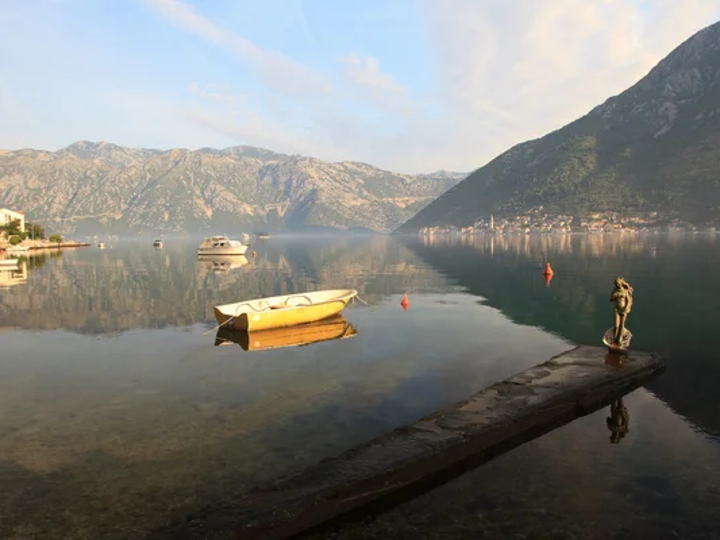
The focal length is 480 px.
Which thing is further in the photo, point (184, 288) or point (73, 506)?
point (184, 288)

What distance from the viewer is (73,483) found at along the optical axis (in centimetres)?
1247

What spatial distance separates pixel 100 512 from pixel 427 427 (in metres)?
8.62

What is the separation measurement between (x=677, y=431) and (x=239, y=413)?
14528mm

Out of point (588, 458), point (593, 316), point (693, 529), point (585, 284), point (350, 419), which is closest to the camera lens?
point (693, 529)

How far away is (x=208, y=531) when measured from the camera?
9469 millimetres

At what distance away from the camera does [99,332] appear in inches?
1310

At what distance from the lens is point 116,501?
11581 mm

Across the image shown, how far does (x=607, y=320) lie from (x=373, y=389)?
71.7 ft

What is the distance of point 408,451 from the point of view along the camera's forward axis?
1264 centimetres

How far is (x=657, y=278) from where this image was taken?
193 feet

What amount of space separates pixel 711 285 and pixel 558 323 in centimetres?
2956

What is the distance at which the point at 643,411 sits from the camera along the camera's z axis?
55.5 ft

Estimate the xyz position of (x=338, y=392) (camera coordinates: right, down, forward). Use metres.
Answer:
(-0.89, 5.03, 19.76)

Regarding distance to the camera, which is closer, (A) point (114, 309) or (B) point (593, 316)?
(B) point (593, 316)

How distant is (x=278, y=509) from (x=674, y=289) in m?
51.2

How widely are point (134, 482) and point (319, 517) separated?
546 centimetres

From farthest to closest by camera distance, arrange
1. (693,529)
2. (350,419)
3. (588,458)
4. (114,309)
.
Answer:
1. (114,309)
2. (350,419)
3. (588,458)
4. (693,529)

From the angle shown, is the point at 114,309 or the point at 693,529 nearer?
the point at 693,529

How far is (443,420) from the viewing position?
48.4 ft

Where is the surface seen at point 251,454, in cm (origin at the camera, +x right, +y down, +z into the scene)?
(-317, 541, 1411)

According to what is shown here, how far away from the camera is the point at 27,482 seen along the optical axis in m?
12.6

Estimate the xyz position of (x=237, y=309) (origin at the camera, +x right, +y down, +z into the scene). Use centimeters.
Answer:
(-839, 273, 3283)
